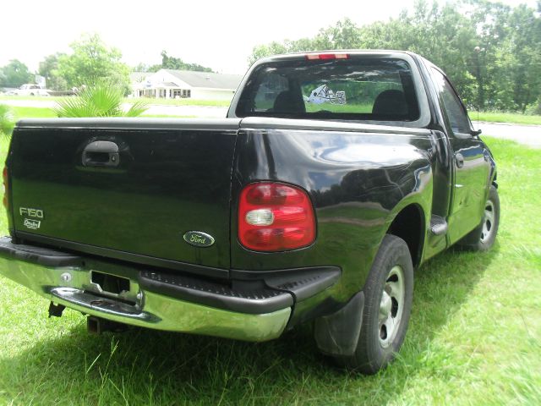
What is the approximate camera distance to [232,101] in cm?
452

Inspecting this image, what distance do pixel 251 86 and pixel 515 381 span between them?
302cm

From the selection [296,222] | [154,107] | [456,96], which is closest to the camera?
[296,222]

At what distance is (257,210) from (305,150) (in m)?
0.34

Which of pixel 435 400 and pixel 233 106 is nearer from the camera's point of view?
pixel 435 400

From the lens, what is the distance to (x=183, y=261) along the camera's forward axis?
7.14 ft

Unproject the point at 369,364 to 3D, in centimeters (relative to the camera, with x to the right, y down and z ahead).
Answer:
(52, 85, 266)

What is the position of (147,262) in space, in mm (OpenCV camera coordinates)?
(-560, 271, 2293)

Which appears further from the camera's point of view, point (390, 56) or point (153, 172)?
point (390, 56)

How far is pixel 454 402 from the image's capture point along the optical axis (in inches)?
98.7

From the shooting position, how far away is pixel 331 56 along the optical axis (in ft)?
13.1

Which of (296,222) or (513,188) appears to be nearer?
(296,222)

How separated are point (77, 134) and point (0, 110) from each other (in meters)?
9.12

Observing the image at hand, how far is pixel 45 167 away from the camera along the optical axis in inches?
102

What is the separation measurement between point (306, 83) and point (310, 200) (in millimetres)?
2321

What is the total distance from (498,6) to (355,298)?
2734 inches

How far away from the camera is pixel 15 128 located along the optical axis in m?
2.75

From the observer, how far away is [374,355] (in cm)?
264

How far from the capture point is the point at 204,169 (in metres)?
2.09

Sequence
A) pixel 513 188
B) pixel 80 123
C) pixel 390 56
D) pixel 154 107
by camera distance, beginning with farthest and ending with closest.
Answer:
pixel 154 107 > pixel 513 188 > pixel 390 56 > pixel 80 123

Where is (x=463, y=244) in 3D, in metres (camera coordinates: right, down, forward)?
(1.89, 0.41, 4.93)

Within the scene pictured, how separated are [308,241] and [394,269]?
922 mm

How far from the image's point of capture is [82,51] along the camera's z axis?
7756cm
